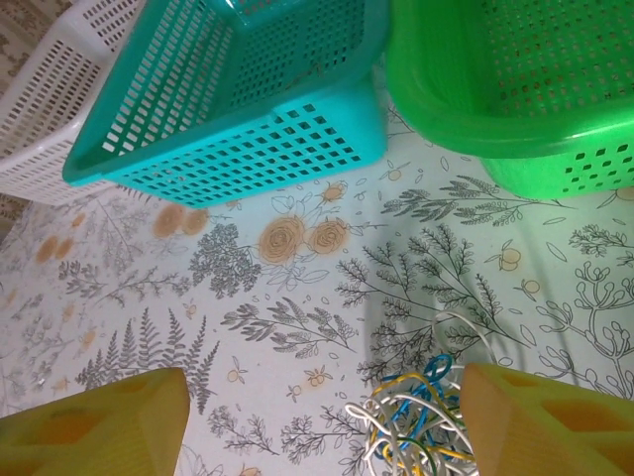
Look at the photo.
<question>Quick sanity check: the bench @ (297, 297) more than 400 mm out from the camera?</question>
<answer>no</answer>
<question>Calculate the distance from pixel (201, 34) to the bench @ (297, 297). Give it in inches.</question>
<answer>14 in</answer>
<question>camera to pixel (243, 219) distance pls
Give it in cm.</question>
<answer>33 cm</answer>
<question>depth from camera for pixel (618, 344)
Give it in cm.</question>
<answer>17 cm</answer>
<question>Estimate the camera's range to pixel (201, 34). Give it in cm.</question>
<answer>44 cm</answer>
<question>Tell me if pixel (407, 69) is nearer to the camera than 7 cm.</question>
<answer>no</answer>
